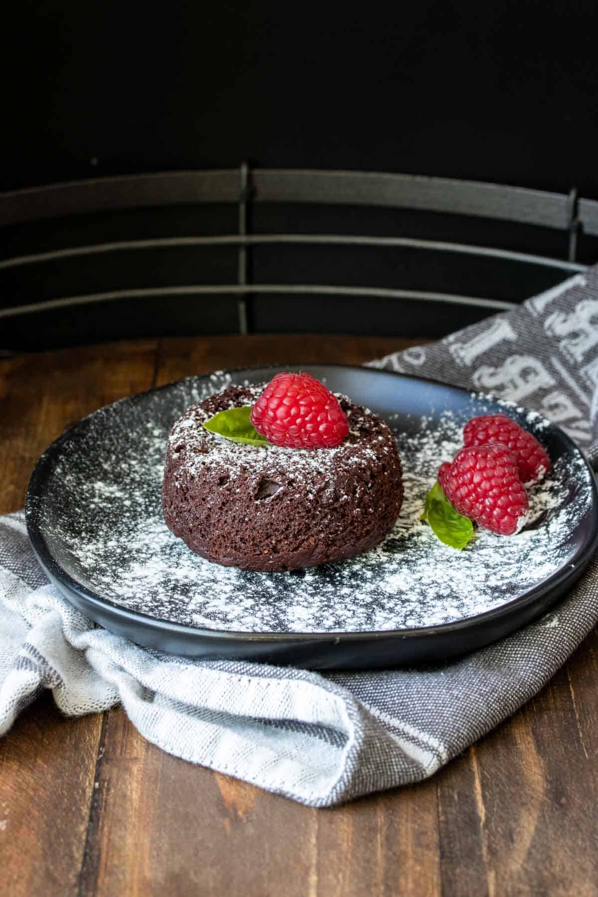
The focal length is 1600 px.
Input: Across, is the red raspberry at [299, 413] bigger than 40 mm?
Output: no
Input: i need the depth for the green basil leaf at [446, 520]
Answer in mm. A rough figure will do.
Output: About 454 mm from the camera.
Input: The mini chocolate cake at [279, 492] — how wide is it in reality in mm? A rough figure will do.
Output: Best guess: 65 mm.
